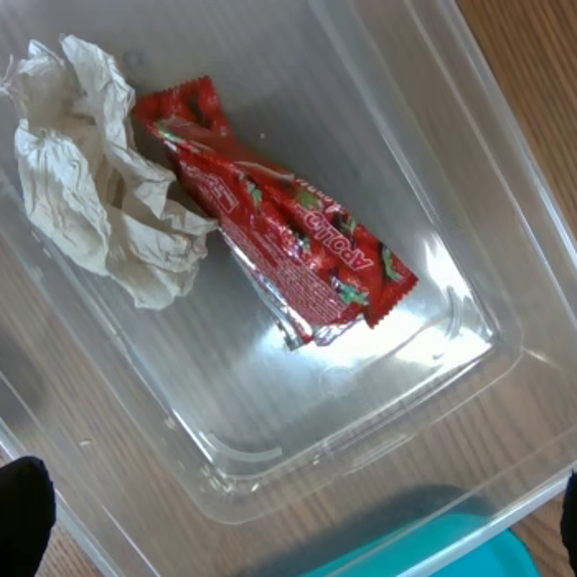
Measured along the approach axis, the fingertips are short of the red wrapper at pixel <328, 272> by 13.5 cm.
